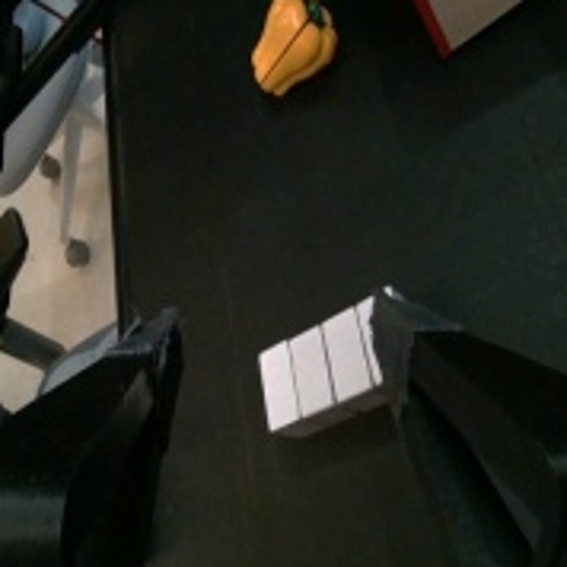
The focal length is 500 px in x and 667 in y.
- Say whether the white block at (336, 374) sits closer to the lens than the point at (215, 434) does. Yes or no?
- Yes
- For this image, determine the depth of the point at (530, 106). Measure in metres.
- It's 0.315 metres away.
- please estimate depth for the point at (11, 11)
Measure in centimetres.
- It's roughly 83.7 centimetres from the lens.
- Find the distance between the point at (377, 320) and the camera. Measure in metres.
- Maybe 0.144 metres.
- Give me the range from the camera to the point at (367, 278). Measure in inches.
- Close to 13.8 inches.
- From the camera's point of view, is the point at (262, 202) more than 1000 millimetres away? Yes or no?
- No
